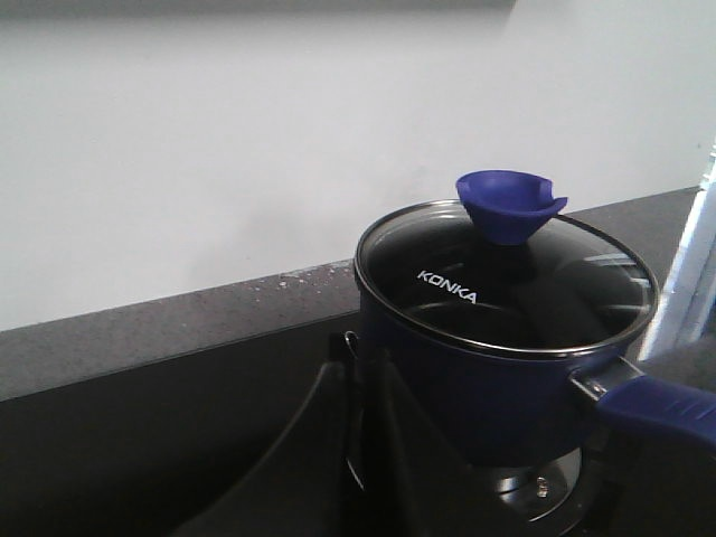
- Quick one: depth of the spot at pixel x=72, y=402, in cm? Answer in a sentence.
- The distance from the camera to the spot at pixel x=72, y=402 is 41.6 cm.
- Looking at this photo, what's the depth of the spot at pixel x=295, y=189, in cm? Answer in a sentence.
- In camera coordinates, the spot at pixel x=295, y=189 has a depth of 55.3 cm.
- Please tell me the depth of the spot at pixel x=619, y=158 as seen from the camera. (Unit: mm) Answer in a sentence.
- Along the camera's viewing axis, the spot at pixel x=619, y=158 is 734 mm out.
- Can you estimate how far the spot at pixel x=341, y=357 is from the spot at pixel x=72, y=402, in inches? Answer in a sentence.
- The distance of the spot at pixel x=72, y=402 from the spot at pixel x=341, y=357 is about 8.1 in.
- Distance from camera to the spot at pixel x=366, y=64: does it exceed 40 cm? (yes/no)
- yes
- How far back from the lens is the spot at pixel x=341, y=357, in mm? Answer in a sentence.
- The range from the camera to the spot at pixel x=341, y=357 is 421 mm.
